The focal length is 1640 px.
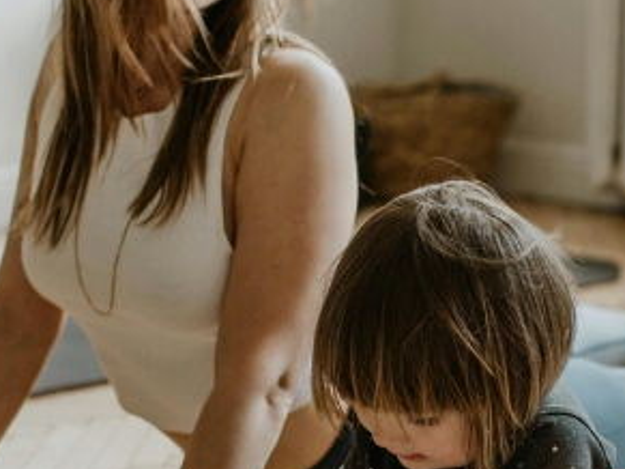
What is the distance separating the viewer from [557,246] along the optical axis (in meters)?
1.31

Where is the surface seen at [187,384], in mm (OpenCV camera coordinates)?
(-132, 159, 1756)

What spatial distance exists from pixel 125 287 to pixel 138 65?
0.23m

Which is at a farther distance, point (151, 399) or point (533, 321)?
point (151, 399)

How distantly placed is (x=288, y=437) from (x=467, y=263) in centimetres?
63

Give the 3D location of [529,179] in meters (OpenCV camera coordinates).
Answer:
(0.61, -0.15, 4.56)

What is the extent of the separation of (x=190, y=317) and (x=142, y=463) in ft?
2.27

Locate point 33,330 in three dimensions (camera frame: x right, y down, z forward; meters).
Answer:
(-0.30, 0.10, 1.80)

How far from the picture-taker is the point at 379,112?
425 centimetres

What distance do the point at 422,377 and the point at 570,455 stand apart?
16cm

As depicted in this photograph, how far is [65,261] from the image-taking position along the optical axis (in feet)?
5.58

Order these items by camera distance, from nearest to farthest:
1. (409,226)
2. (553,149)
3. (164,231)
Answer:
(409,226) < (164,231) < (553,149)

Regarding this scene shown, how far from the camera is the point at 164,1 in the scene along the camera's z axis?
157 centimetres

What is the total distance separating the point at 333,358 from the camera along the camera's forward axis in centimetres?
127

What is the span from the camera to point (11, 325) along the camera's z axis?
1788 mm

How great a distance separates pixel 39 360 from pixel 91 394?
2.87ft

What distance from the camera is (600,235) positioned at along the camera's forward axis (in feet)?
13.1

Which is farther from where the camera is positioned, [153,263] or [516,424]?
[153,263]

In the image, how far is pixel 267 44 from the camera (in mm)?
1665

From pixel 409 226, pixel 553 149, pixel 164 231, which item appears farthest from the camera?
pixel 553 149

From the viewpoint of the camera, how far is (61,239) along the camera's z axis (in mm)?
1701

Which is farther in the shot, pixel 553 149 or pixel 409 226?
pixel 553 149

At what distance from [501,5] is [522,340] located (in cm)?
338
